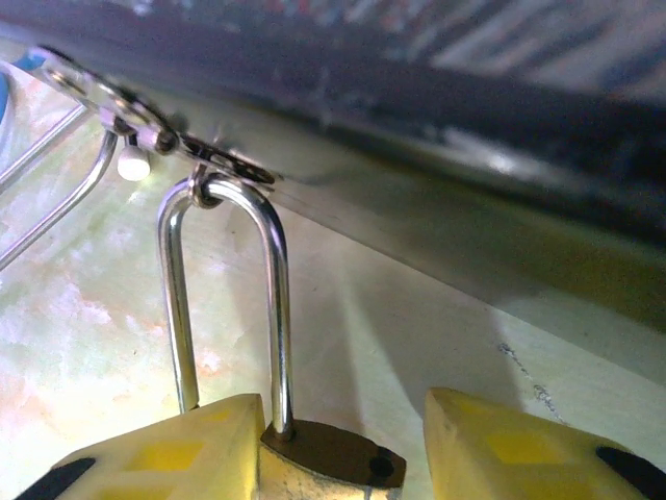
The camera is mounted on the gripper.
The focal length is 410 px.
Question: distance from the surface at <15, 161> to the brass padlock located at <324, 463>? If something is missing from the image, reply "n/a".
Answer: Straight line: 23.3cm.

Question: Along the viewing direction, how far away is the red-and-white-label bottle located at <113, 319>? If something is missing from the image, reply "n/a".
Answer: n/a

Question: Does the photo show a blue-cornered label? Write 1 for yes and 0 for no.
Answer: 0

